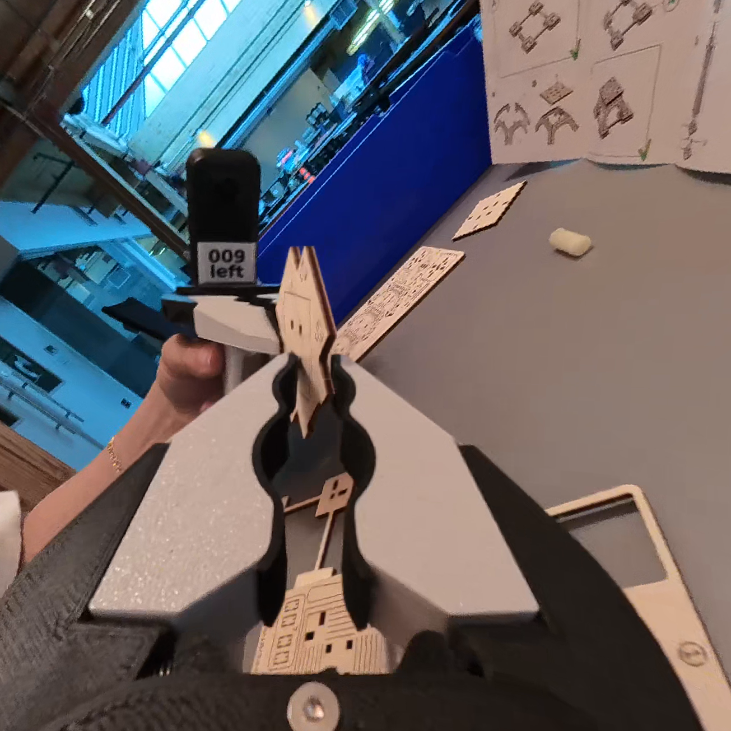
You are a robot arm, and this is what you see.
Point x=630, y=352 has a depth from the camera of 182 millimetres.
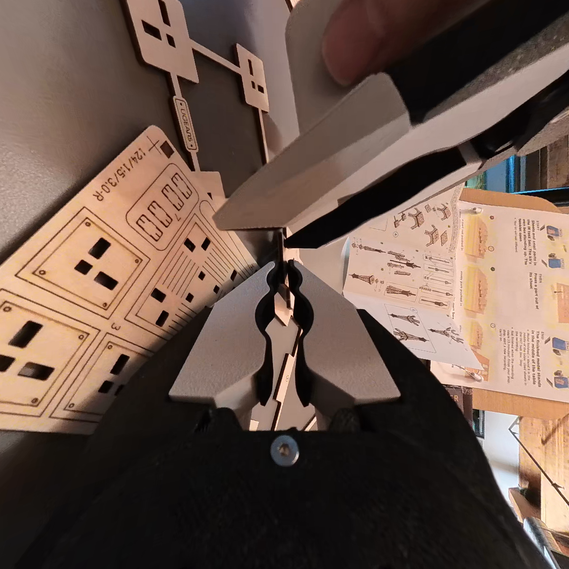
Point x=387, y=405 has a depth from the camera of 62 millimetres.
